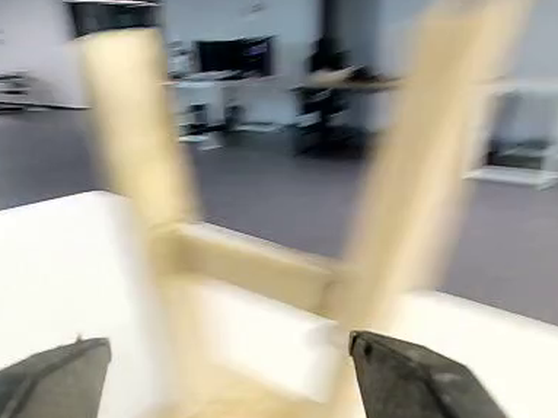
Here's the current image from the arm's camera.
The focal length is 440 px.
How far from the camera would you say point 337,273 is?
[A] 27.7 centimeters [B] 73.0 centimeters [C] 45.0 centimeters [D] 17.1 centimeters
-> D
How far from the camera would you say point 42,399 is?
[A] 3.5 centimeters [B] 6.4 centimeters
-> B
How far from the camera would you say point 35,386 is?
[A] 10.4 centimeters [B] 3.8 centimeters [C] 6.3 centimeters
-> C
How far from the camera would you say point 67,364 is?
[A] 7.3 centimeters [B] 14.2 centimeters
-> A
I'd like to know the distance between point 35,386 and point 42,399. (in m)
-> 0.003 meters
